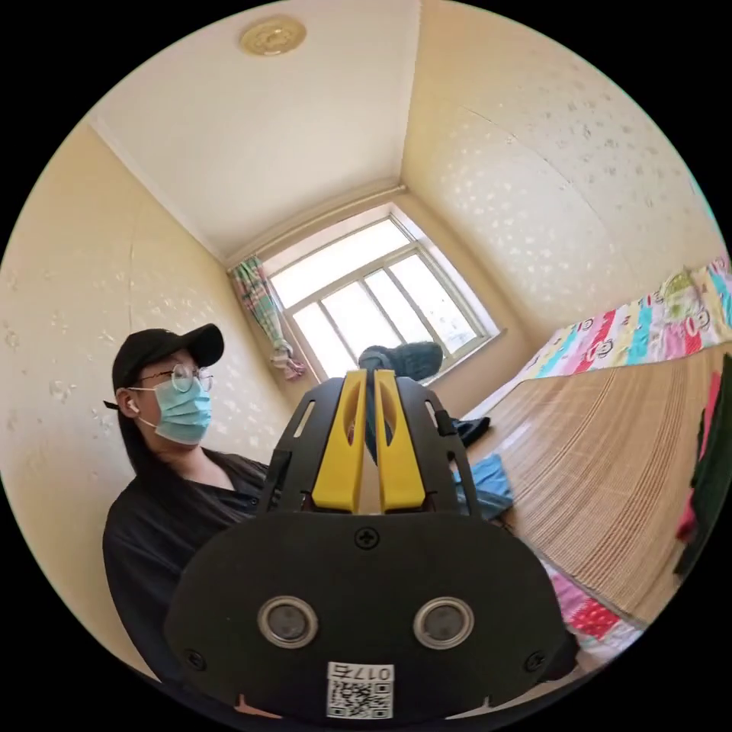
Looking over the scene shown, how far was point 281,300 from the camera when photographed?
206.8 cm

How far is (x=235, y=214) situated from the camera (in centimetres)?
146.5

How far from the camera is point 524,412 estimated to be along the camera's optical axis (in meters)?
0.81

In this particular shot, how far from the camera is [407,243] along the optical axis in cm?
209.5

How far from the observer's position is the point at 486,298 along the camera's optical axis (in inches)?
69.18

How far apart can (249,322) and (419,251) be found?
1893 mm

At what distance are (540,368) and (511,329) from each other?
80.2 cm

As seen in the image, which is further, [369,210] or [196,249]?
[369,210]

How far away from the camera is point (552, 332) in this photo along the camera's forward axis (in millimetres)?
1378

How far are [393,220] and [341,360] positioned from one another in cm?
176.8

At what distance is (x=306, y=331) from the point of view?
199.3 cm

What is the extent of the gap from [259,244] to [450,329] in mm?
2137

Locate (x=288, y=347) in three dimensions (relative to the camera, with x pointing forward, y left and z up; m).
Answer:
(1.663, 0.601, 0.214)

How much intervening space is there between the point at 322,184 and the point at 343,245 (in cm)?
72.1

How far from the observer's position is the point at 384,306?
201.2 cm

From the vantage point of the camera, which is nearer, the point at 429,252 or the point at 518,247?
the point at 518,247

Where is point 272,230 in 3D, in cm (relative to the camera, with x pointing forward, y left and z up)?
(185.1, 95.4, 150.9)

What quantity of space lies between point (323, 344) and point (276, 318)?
0.50m

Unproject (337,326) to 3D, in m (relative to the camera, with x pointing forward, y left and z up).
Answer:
(1.983, 0.241, 0.444)

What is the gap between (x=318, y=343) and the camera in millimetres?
1974
